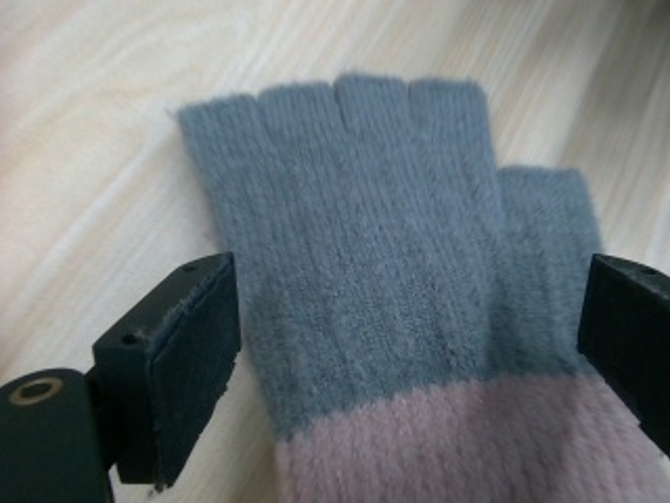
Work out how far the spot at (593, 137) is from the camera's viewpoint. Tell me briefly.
Roughly 17 cm from the viewpoint.
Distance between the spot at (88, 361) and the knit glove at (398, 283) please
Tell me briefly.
Estimated: 9 cm.
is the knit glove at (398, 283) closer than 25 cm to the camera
Yep.
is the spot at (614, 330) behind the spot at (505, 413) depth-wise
Nope.
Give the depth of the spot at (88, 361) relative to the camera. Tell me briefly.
That's 13 cm.
